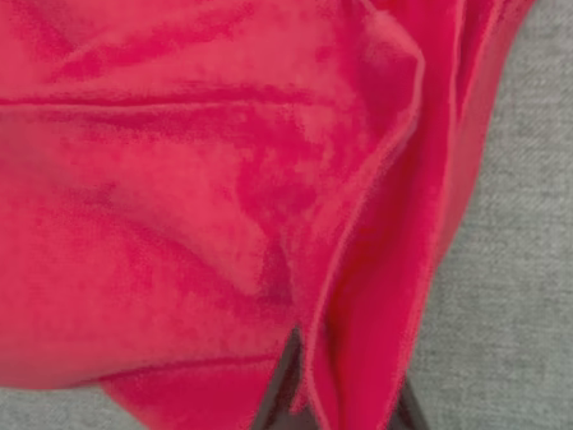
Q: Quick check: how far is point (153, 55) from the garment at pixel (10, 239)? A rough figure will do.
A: Roughly 52 millimetres.
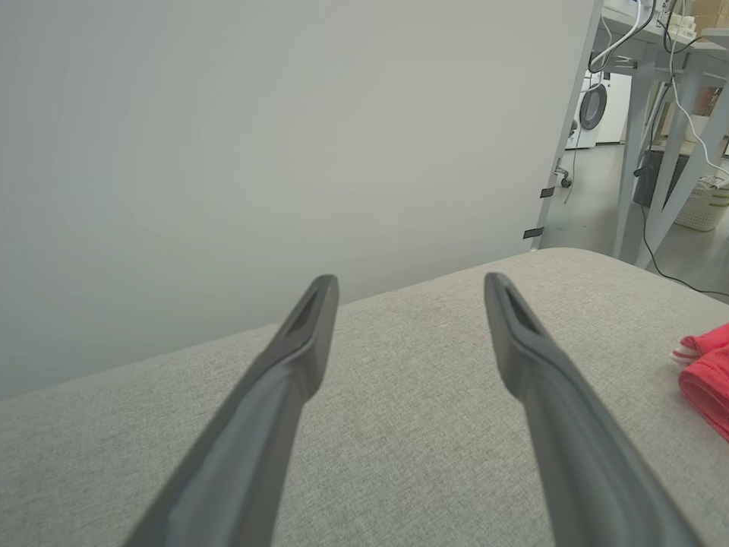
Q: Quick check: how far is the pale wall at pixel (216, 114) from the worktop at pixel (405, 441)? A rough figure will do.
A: Roughly 401 millimetres.
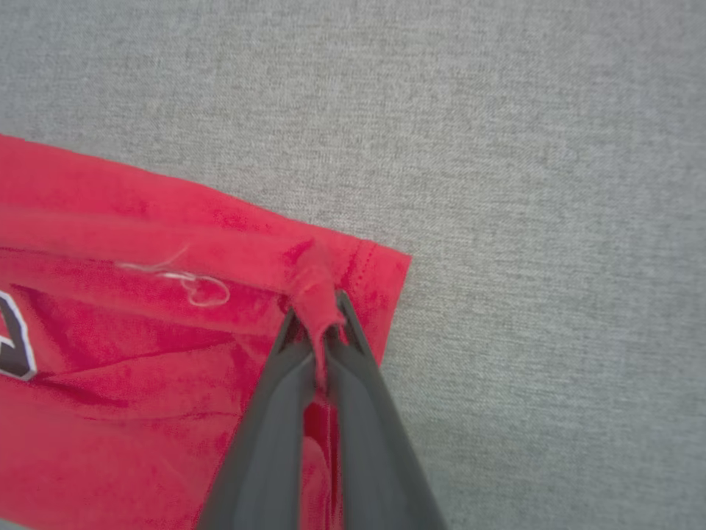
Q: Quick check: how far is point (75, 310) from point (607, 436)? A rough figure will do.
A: Roughly 194 millimetres.
